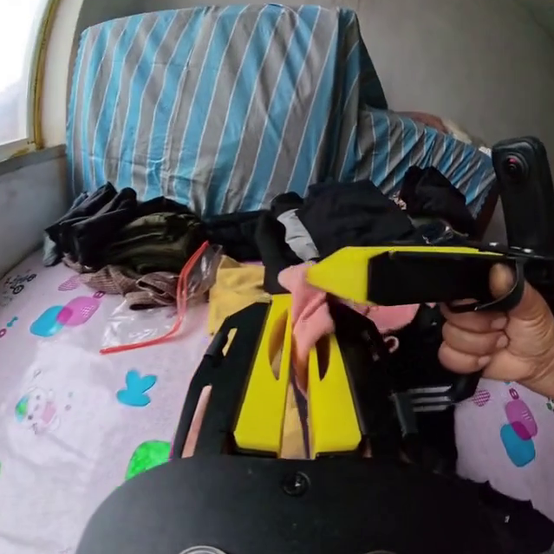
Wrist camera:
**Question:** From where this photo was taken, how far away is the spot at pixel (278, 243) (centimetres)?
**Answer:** 73.9 cm

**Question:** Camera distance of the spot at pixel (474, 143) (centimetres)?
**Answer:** 114.9 cm

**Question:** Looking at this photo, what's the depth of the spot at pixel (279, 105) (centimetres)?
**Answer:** 79.8 cm

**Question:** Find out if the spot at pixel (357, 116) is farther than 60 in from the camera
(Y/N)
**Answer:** N

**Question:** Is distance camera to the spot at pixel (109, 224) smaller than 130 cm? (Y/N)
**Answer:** Y

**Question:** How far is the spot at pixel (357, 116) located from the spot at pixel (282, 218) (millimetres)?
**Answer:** 580 mm

